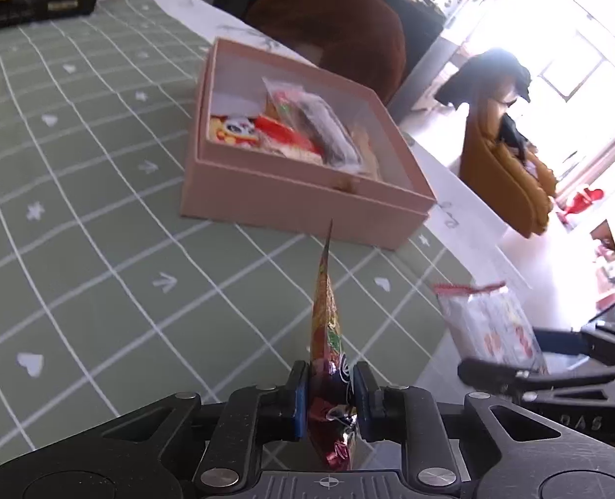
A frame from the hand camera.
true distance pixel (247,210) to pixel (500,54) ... 1.95 m
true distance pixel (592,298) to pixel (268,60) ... 3.11 m
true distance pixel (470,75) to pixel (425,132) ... 1.20 m
